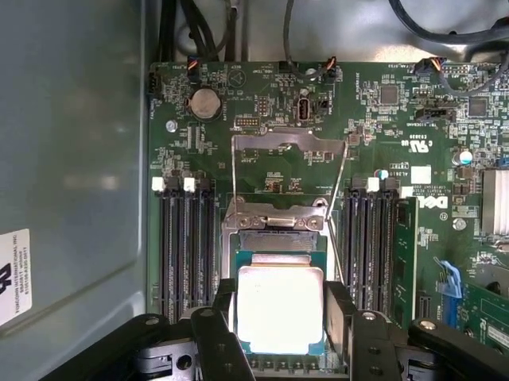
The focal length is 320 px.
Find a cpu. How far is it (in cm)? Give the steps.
Location: (280, 290)
Endpoints: (279, 354), (280, 267)
Size in the image = √((280 − 279)² + (354 − 267)²) = 87 px
True size ≈ 4.4 cm
Distance from the camera = focal length × true size ÷ size in the image = 320 × 4.4 ÷ 87 = 16.2 cm
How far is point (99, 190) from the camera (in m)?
0.16
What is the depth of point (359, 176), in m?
0.21
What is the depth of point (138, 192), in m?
0.21
